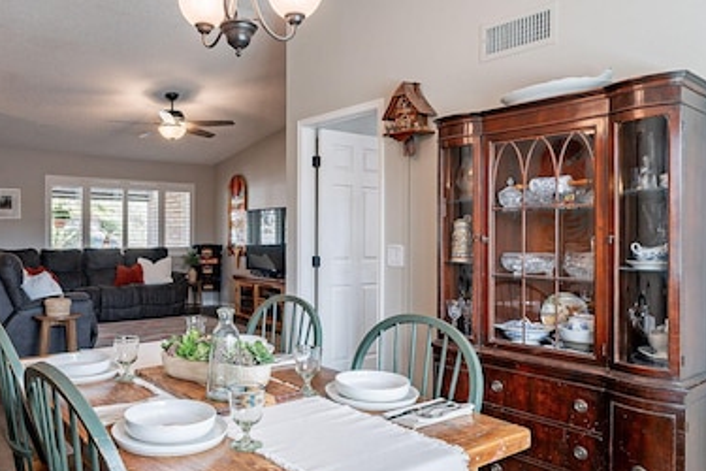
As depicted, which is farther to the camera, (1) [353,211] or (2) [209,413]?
(1) [353,211]

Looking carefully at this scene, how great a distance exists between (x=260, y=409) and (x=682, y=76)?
6.27 feet

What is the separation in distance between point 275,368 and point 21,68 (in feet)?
15.6

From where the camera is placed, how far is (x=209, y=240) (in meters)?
9.85

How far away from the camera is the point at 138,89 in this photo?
6.08 metres

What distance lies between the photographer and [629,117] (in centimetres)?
237

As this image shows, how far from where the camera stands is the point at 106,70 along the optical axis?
18.0 feet

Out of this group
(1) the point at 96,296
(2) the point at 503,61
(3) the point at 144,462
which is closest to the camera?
(3) the point at 144,462

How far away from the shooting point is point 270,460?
1.31 m

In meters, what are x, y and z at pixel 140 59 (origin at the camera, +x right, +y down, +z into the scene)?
(-2.07, -1.70, 5.33)

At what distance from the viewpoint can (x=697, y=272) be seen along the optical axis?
2.42 m

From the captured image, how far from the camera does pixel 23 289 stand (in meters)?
5.02

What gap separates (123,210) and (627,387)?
26.6 feet

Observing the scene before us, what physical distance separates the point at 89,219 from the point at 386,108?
260 inches

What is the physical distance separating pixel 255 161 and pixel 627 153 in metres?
7.02

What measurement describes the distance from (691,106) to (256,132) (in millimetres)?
6717

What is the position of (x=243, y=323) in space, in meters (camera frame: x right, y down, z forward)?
(-1.63, 1.29, 8.32)

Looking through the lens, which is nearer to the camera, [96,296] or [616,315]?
[616,315]

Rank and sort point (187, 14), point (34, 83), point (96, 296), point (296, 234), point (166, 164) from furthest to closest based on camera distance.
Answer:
point (166, 164) > point (96, 296) > point (34, 83) > point (296, 234) > point (187, 14)

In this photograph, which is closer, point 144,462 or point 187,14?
point 144,462

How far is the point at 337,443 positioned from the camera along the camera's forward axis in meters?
1.44

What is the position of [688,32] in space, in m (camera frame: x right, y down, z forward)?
(1.31, -0.81, 2.55)

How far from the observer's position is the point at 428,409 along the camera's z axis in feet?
5.65
